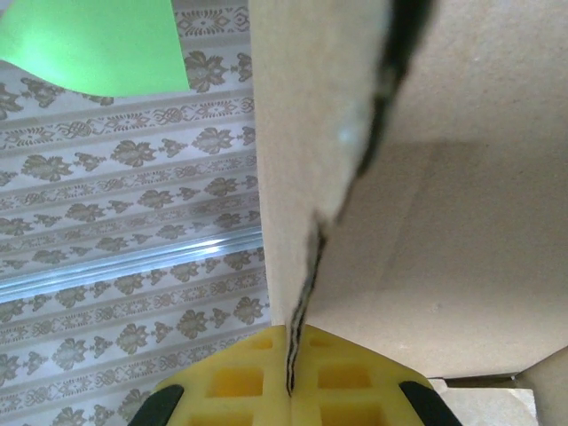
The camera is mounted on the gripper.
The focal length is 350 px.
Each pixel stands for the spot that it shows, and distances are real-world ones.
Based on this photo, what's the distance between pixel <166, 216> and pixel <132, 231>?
8.6 cm

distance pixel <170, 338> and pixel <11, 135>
51.8 cm

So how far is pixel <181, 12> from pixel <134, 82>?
24.1 cm

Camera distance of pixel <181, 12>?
40.5 cm

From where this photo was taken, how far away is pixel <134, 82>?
22.1 cm

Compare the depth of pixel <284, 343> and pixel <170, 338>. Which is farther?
pixel <170, 338>

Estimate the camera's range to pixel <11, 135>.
48.6 cm

